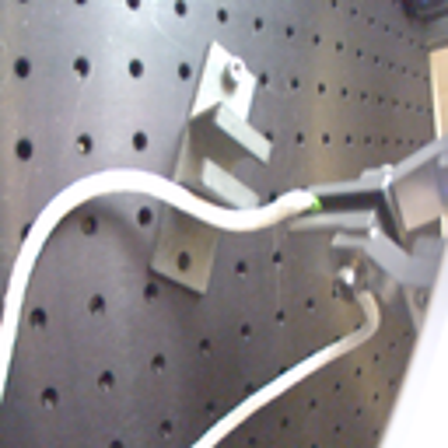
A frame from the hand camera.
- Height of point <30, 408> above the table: 0 millimetres.
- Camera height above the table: 148 millimetres.
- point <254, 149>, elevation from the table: 28 millimetres.
